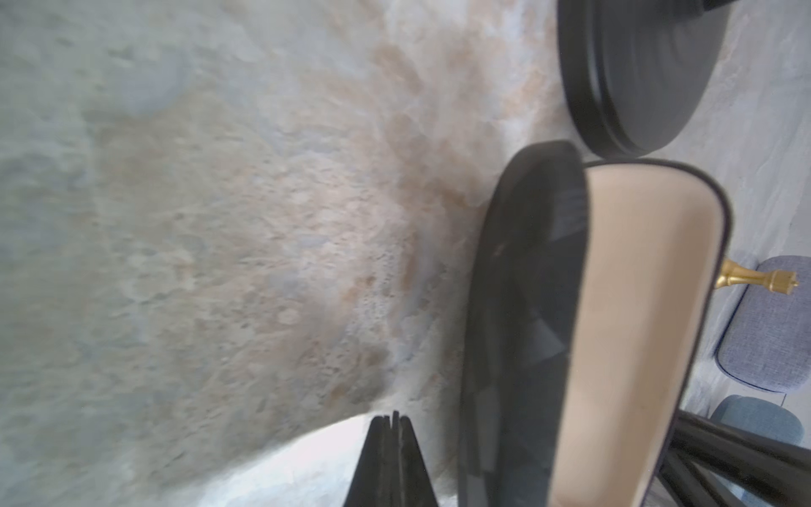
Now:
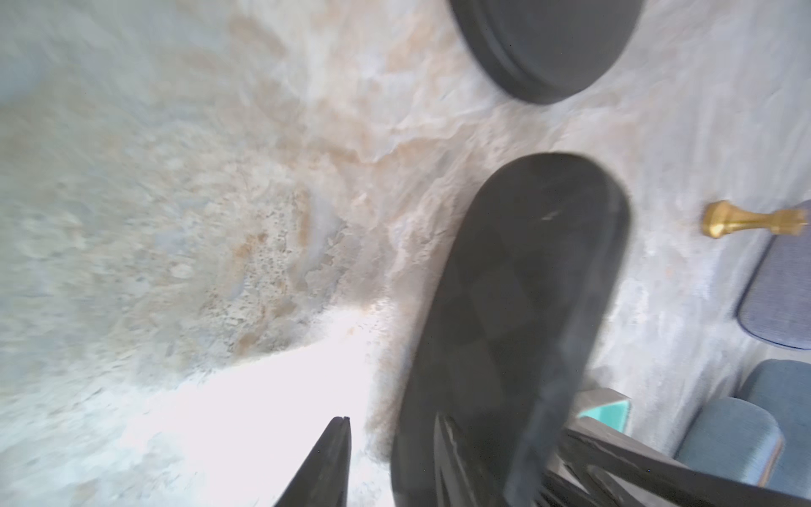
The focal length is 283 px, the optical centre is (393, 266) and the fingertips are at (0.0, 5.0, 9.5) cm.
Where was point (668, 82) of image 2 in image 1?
[700, 147]
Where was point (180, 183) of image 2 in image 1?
[302, 219]
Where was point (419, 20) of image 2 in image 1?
[534, 69]
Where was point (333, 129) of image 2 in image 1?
[449, 171]
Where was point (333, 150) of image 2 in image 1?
[445, 192]
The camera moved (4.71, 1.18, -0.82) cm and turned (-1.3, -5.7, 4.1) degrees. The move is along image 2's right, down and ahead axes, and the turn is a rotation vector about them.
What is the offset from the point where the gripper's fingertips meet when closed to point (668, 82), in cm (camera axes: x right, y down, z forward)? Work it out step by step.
In image 1: (700, 147)
Lens distortion: small
With the camera's turn undone = (700, 147) rotated by (1.3, 5.7, -4.1) degrees = (762, 98)
Parallax in x = 762 - 668 = 94 px
Pixels from centre = 762 - 393 = 369 px
Depth = (focal length · move right - pixels from centre · move ahead) / parallax = (283 · 4.71 - 369 · (-0.82)) / 94 = (1332.93 - (-302.58)) / 94 = 1635.51 / 94 = 17.4 cm
Right of the camera ≈ 16.9 cm
Down from the camera ≈ -10.7 cm
Offset = (right, down, depth) - fingertips = (16.9, -10.7, 17.4) - (0.0, 5.0, 9.5) = (16.9, -15.7, 7.9) cm
Would the fingertips close on that exact spot? no
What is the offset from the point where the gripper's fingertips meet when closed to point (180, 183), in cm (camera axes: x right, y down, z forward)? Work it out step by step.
In image 1: (302, 219)
Lens distortion: small
With the camera's turn undone = (302, 219) rotated by (1.3, 5.7, -4.1) degrees = (329, 219)
Parallax in x = 329 - 180 = 149 px
Pixels from centre = 329 - 393 = -64 px
Depth = (focal length · move right - pixels from centre · move ahead) / parallax = (283 · 4.71 - (-64) · (-0.82)) / 149 = (1332.93 - 52.48) / 149 = 1280.45 / 149 = 8.6 cm
Right of the camera = (x - centre x) · depth / focal length = (180 - 393) · 8.6 / 283 = -6.5 cm
Down from the camera = (y - centre y) · depth / focal length = (183 - 266) · 8.6 / 283 = -2.5 cm
Offset = (right, down, depth) - fingertips = (-6.5, -2.5, 8.6) - (0.0, 5.0, 9.5) = (-6.5, -7.5, -0.9) cm
Would the fingertips close on that exact spot? no
